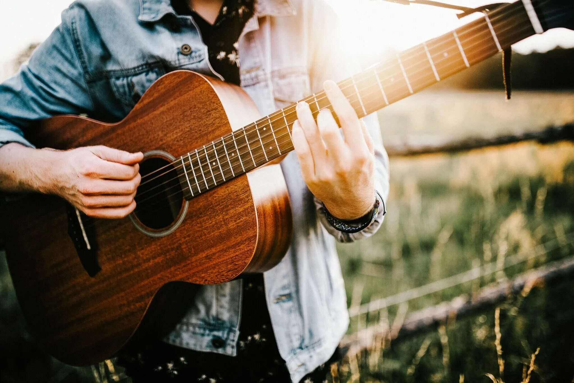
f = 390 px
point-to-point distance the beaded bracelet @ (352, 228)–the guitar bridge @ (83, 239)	37.7 centimeters
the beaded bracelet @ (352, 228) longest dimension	6.8 centimeters
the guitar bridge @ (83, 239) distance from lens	54.8 centimeters
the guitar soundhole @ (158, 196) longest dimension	11.7 centimeters
